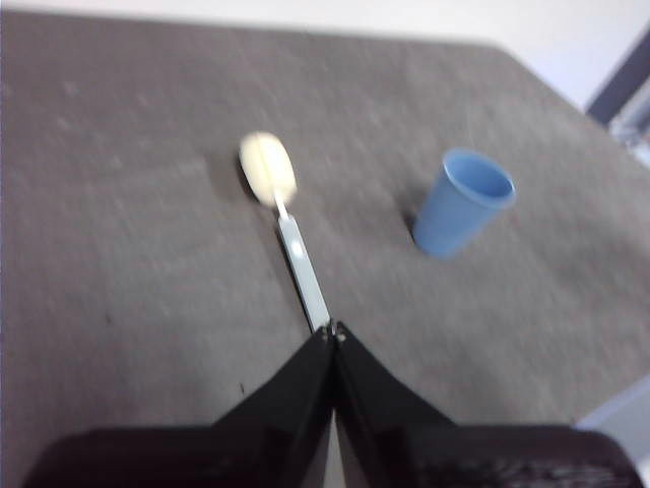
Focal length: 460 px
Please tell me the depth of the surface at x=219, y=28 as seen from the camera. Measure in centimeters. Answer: The surface at x=219, y=28 sits about 75.6 cm away.
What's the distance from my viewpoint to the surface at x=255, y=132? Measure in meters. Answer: Its depth is about 0.600 m.
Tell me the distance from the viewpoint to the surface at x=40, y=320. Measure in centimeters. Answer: I'd say 35.7 cm.
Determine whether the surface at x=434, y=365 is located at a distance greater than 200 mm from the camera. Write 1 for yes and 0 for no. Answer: 1
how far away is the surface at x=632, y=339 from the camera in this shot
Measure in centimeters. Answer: I'd say 55.5 cm.
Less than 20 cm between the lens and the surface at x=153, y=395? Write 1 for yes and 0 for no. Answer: 0
